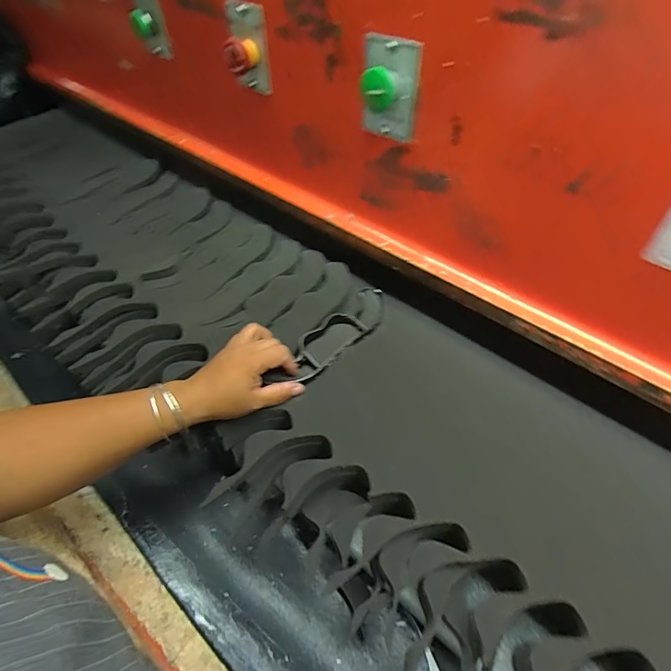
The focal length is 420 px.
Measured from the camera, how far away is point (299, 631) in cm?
41.1

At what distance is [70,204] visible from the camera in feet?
2.272

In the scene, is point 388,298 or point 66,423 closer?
point 66,423

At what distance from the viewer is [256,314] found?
0.557 meters

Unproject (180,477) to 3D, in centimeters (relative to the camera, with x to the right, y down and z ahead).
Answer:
(-18.8, 17.2, 50.6)

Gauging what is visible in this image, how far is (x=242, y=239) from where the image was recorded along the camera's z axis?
2.114ft

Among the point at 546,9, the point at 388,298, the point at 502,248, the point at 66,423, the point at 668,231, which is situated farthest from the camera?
the point at 388,298

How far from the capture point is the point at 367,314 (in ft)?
1.807

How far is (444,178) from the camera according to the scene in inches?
17.34

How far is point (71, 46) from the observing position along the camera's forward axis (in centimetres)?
82.9

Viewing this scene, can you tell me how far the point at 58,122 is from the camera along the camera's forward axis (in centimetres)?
78.6

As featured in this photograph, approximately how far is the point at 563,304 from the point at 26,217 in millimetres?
767

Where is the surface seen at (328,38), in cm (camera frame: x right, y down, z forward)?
(-0.7, -30.6, 42.9)

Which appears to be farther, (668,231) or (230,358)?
(230,358)

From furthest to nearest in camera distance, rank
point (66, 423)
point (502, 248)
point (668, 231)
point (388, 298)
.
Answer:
1. point (388, 298)
2. point (502, 248)
3. point (66, 423)
4. point (668, 231)

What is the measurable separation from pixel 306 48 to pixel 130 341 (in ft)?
1.332

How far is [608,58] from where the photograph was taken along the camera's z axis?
0.296 meters

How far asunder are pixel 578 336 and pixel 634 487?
16.7cm

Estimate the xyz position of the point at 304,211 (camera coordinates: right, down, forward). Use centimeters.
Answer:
(-4.3, -17.6, 59.0)

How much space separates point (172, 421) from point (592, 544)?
448 mm

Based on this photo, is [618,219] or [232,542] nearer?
[618,219]

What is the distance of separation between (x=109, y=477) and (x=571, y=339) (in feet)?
1.760

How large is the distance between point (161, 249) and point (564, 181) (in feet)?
1.756
